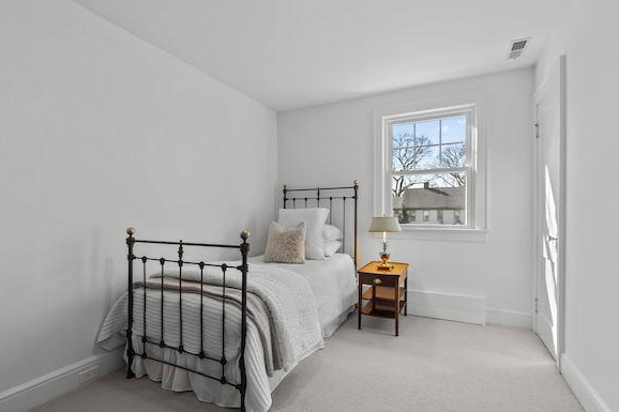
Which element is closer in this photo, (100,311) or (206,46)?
(100,311)

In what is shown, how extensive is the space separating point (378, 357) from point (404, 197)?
6.32 ft

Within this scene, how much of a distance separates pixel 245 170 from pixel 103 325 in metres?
2.16

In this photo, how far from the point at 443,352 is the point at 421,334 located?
1.29 ft

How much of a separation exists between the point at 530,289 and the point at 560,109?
1812 mm

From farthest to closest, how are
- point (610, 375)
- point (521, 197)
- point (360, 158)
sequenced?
point (360, 158), point (521, 197), point (610, 375)

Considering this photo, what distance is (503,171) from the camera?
131 inches

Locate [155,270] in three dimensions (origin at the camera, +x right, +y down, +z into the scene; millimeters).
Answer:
(-1317, 549, 2765)

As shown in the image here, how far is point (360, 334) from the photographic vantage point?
311cm

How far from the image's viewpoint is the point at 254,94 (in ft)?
12.8

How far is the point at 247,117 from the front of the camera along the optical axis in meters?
3.95

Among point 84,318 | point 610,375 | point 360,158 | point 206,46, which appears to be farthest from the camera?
point 360,158

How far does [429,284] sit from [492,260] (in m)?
0.68

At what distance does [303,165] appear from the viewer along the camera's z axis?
4358 mm

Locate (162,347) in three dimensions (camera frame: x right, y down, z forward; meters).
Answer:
(-1.00, 0.95, 2.19)

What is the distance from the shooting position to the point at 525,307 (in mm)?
3288

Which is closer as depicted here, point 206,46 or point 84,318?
point 84,318

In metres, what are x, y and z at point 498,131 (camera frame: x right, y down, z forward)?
(1.94, -0.77, 3.35)

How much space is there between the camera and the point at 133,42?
8.40 feet

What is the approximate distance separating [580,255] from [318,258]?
213cm

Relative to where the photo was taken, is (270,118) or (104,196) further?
(270,118)

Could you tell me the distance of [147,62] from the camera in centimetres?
268

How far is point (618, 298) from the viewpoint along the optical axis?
1.61 metres
